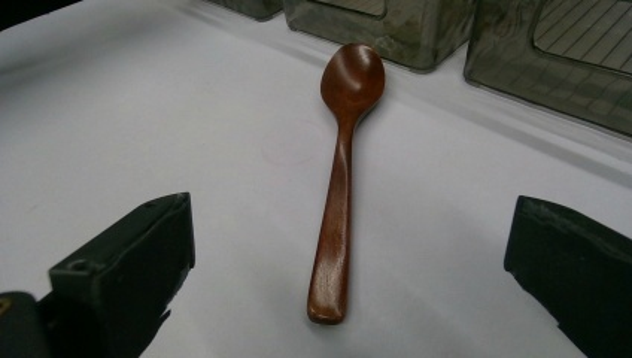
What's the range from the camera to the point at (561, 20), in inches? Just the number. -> 5.8
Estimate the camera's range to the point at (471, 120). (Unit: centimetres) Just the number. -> 18.1
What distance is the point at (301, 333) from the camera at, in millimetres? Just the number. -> 127
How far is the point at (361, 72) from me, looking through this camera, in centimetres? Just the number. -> 19.9
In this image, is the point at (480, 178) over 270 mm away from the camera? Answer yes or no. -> No
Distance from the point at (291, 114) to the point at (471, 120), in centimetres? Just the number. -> 10.9
